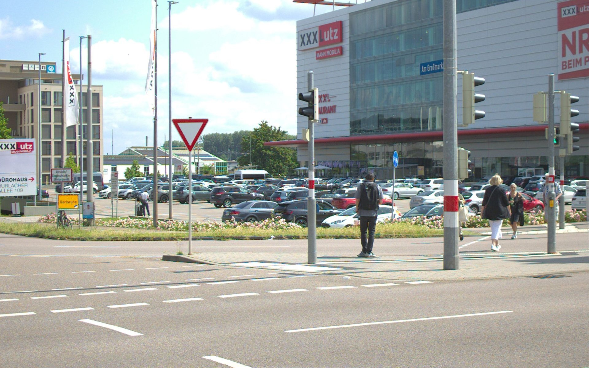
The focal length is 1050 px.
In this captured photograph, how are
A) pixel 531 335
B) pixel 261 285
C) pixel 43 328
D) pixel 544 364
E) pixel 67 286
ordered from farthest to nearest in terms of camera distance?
pixel 67 286, pixel 261 285, pixel 43 328, pixel 531 335, pixel 544 364

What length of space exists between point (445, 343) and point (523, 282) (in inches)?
229

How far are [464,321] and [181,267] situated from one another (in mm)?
10009

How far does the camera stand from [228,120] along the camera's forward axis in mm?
23094

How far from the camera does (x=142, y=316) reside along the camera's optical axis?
12107mm

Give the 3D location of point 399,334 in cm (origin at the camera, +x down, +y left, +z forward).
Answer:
(144, -100, 989)

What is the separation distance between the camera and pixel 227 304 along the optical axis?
500 inches

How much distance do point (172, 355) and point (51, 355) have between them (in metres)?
1.17

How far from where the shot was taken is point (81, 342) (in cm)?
1007

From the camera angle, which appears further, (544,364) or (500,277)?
(500,277)

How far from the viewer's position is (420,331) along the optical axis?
10.1 metres

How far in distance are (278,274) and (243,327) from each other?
623 centimetres

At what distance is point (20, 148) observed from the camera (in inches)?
3077

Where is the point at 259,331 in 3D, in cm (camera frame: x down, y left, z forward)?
(148, 33, 1041)

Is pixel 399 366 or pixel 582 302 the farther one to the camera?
pixel 582 302

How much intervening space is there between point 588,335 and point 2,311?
23.8 feet

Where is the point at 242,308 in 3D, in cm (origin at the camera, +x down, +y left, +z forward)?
(150, 59, 1235)

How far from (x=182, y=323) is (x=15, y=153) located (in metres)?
69.8

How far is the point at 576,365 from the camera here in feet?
26.3

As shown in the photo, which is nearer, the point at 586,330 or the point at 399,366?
the point at 399,366

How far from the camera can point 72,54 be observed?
2430 inches

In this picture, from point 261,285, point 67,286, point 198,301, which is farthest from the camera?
point 67,286

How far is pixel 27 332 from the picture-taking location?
1095 centimetres
